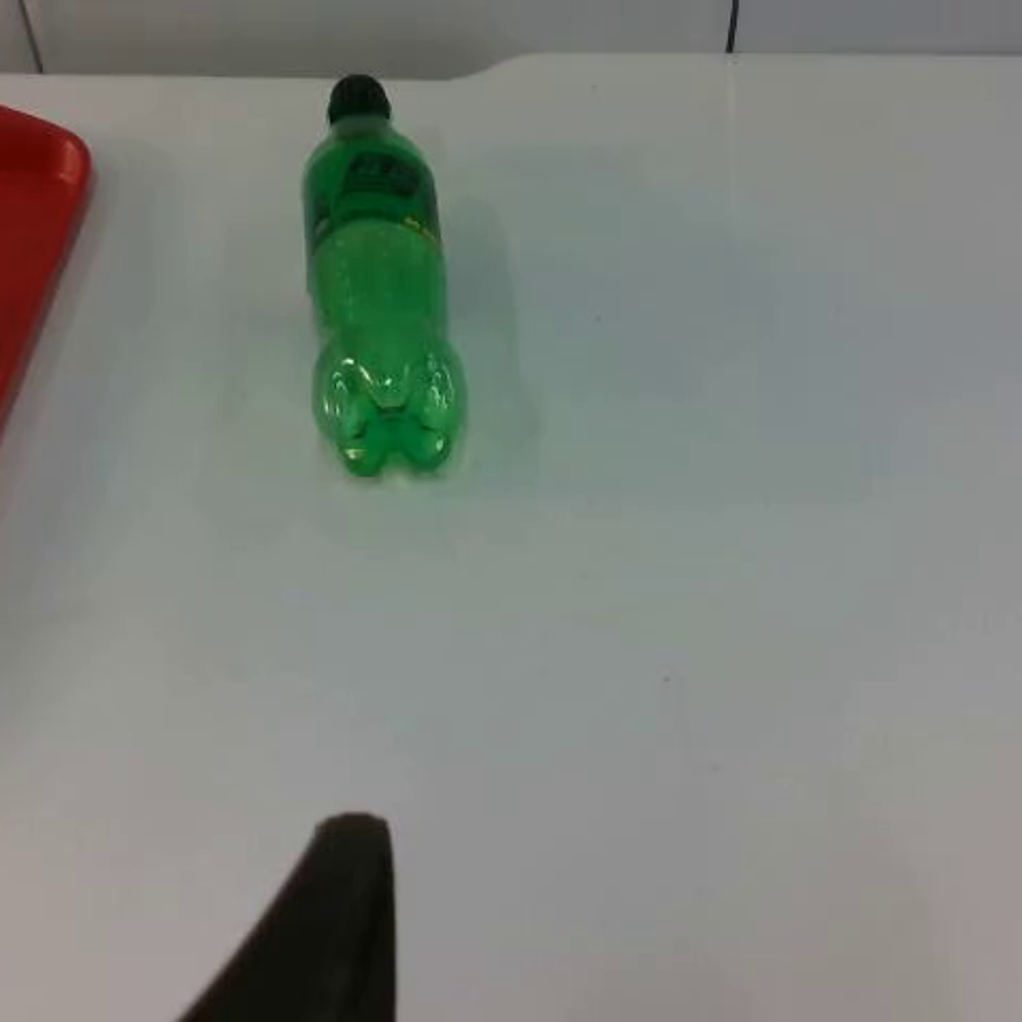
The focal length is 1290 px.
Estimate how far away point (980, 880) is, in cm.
40.6
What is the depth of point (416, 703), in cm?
45.6
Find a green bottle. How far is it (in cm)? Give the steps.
Pixel: (388, 373)
Opposite edges: (310, 277), (444, 270)
Apparent size = sqrt((444 - 310)**2 + (277 - 270)**2) = 134 px
Physical size ~ 5.7 cm
Distance = focal length * physical size / apparent size = 1290 * 5.7 / 134 = 54.9 cm
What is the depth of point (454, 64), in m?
0.744
